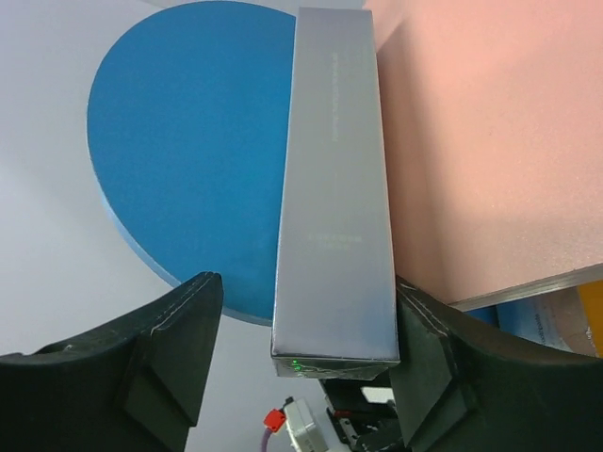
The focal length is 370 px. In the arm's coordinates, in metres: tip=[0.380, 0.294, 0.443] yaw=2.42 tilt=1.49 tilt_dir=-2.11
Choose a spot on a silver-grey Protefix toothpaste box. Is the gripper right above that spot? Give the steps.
Silver-grey Protefix toothpaste box: pixel (334, 329)
Going straight down, the gripper lands at: (519, 310)
Error right in the picture ~ 0.033 m (measured parallel to the ground, though from here the point appears left of the landing spot)
Error up in the picture ~ -0.030 m
Picture right, in the arm's axes = (cos(yaw), sin(yaw)) = (cos(2.42), sin(2.42)) = (-0.751, 0.661)
Picture up, in the arm's axes = (-sin(yaw), cos(yaw)) = (-0.661, -0.751)
Move = error right * picture right + error up * picture up = 0.033 * (-0.751, 0.661) + (-0.030) * (-0.661, -0.751) = (-0.005, 0.044) m
Goal = tip + move = (0.380, 0.294) + (-0.005, 0.044) = (0.375, 0.338) m
Distance to move = sqrt((-0.005)**2 + 0.044**2) = 0.044 m
Lined up (within 0.02 m)? 0.044 >= 0.02, so no
